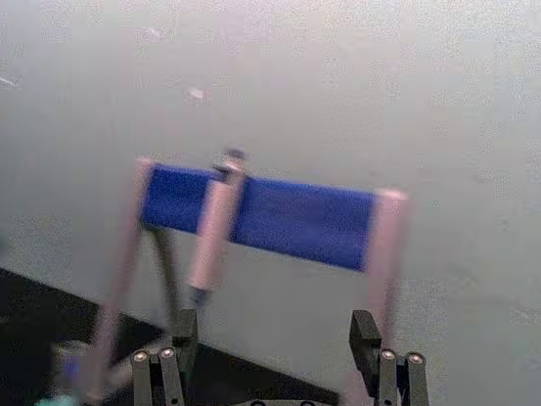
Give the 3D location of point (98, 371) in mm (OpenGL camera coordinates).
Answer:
(-192, -188, -422)

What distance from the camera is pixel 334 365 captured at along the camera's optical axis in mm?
488

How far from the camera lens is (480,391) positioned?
418 mm

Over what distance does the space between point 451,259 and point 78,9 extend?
2.125 ft

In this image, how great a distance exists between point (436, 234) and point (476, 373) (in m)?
0.155

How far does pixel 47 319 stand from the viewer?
1.934 ft

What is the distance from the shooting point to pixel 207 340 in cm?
56.5

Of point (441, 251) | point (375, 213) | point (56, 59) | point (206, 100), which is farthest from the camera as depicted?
point (56, 59)

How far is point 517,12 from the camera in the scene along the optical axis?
1.199 feet

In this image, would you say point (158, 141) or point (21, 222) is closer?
point (158, 141)

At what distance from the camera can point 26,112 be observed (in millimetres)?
684

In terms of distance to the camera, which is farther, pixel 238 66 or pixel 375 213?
pixel 238 66

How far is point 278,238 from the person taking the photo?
0.363m

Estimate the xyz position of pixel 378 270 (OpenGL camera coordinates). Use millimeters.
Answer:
(88, -55, -317)

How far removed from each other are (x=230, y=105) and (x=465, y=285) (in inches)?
13.73

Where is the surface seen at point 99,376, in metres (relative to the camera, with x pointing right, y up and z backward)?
(-0.191, -0.194, -0.422)

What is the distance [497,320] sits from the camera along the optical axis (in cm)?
40.5

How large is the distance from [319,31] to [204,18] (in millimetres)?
163

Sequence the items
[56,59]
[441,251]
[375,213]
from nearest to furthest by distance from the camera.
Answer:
1. [375,213]
2. [441,251]
3. [56,59]

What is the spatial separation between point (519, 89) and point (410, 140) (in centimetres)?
10.7

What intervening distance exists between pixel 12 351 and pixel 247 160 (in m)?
0.404

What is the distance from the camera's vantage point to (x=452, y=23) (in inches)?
15.28

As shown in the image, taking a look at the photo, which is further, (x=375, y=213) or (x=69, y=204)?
(x=69, y=204)
